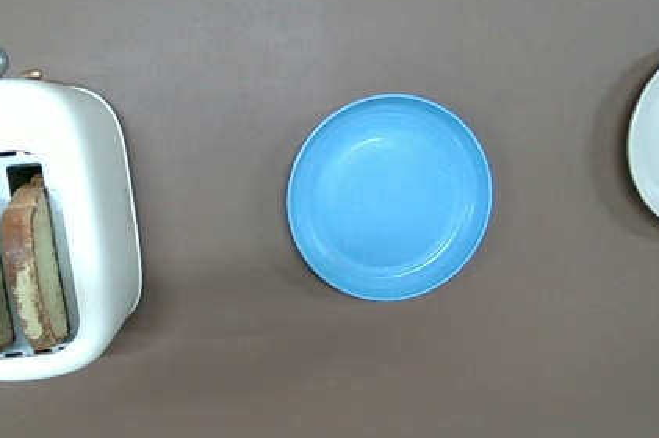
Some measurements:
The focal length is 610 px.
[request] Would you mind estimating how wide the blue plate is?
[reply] 7.7 inches
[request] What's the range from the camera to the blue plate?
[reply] 23.4 inches, roughly.
